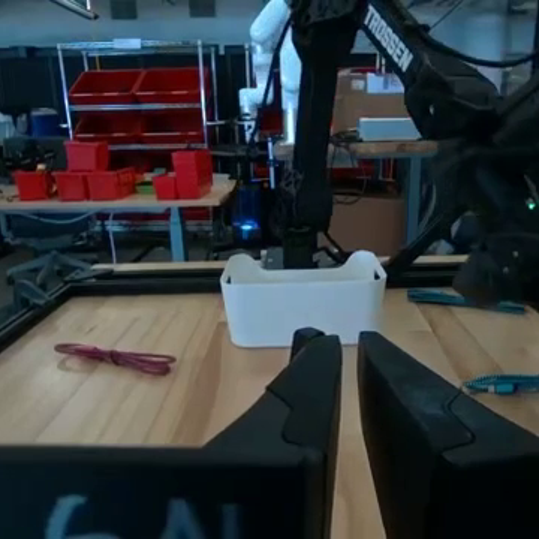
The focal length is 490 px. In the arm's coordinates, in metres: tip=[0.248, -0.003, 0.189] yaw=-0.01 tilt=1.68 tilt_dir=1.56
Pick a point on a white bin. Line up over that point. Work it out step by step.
White bin: pixel (301, 297)
Spot straight below the gripper: below the image
Offset right in the image ≈ -0.027 m
Offset up in the image ≈ 0.426 m
Image right, in the arm's axes = (cos(yaw), sin(yaw)) = (cos(-0.01), sin(-0.01)) = (1.000, -0.010)
Image up, in the arm's axes = (-sin(yaw), cos(yaw)) = (0.010, 1.000)
Move = offset right × image right + offset up × image up = -0.027 × (1.000, -0.010) + 0.426 × (0.010, 1.000) = (-0.023, 0.426) m
Goal = tip + move = (0.248, -0.003) + (-0.023, 0.426) = (0.225, 0.423) m
Distance to move = √((-0.023)² + 0.426²) = 0.427 m
Lined up already (within 0.02 m)? 0.427 ≥ 0.02, so no
